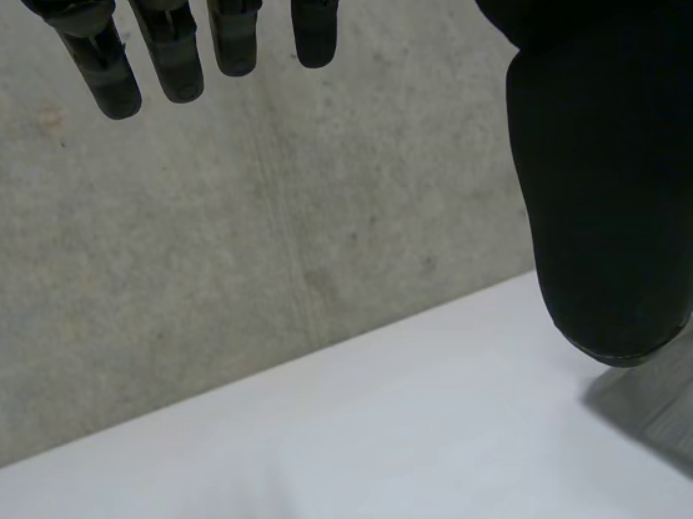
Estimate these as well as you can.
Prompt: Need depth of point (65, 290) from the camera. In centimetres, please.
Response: Estimated at 62.6 centimetres.

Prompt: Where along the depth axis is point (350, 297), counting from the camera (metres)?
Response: The depth is 0.762 metres.

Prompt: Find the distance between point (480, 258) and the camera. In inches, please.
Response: About 32.8 inches.

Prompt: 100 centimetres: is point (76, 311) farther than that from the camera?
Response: no

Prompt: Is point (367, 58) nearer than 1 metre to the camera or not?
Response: yes

